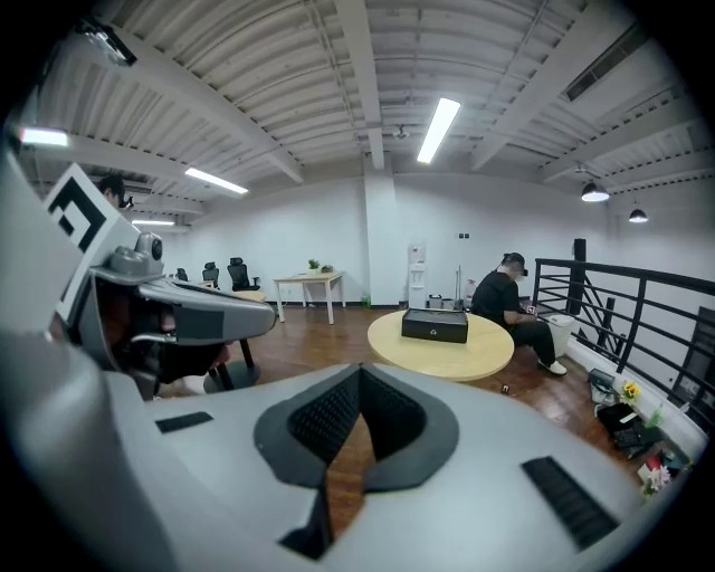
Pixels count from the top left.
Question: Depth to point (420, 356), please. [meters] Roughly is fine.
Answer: 0.48 m

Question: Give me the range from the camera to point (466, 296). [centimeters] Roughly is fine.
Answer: 287 cm

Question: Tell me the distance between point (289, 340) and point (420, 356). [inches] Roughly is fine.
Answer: 79 in

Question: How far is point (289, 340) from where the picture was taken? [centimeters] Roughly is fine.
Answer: 208 cm

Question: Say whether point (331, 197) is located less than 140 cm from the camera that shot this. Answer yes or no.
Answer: no

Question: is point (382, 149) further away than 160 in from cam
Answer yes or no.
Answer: no

